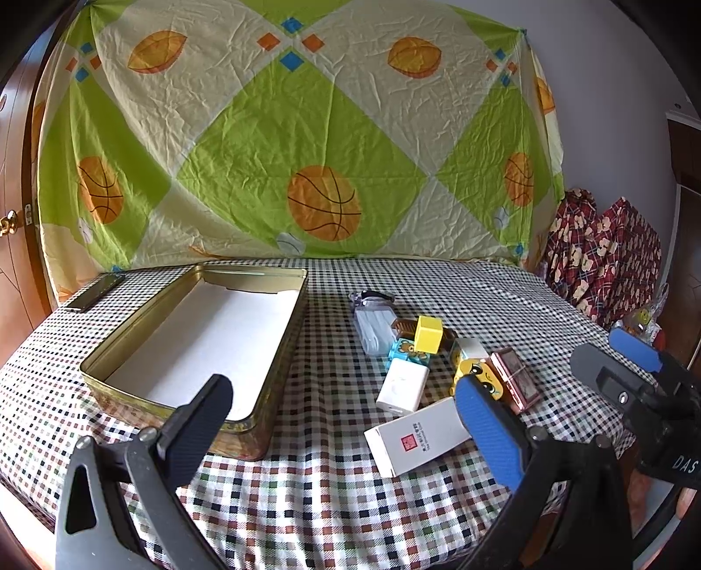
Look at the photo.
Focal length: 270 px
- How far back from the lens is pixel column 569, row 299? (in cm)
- 68.3cm
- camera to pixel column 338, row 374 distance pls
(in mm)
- 276mm
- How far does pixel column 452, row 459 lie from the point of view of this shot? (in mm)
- 181mm
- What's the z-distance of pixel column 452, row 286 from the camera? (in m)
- 0.518m
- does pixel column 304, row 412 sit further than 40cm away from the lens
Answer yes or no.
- no
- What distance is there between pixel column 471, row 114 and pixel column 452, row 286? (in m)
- 0.434m
